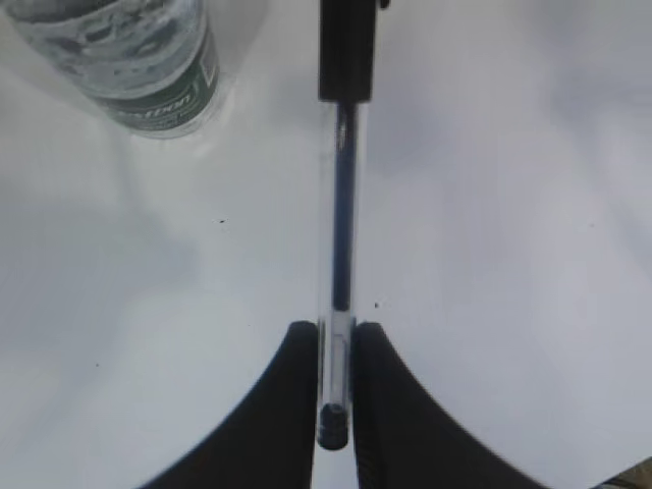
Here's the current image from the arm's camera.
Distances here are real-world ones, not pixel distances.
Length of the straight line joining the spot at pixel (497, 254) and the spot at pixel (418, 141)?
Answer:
Roughly 7.7 centimeters in a straight line.
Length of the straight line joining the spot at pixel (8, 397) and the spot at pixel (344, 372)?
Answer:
Roughly 21.4 centimeters in a straight line.
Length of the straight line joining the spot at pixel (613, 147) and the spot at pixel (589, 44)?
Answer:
Roughly 6.0 centimeters in a straight line.
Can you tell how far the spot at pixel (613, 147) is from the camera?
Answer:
Its depth is about 28.9 centimeters.
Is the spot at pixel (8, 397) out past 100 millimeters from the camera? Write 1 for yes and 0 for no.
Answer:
1
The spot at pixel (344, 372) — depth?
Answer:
Roughly 11.9 centimeters from the viewpoint.
